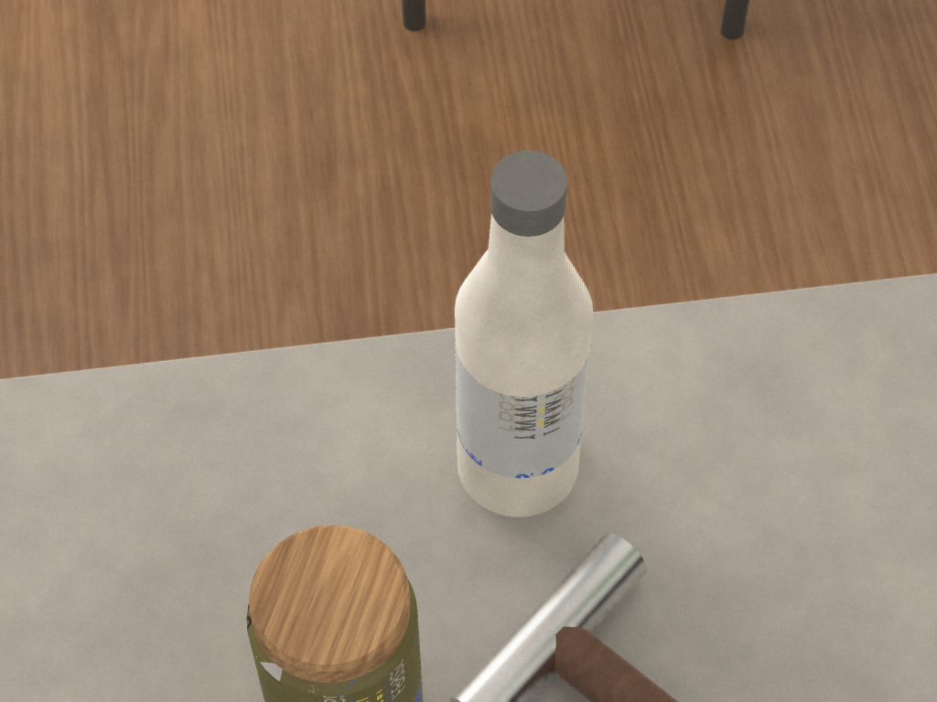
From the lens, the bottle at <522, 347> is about 81.4 cm away.
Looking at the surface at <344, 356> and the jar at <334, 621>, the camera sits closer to the jar at <334, 621>.
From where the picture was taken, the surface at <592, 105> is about 224.5 cm away.
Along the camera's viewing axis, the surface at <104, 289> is 211.1 cm out.
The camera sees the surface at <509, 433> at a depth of 86.9 cm.
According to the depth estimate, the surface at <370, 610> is 75.4 cm from the camera.
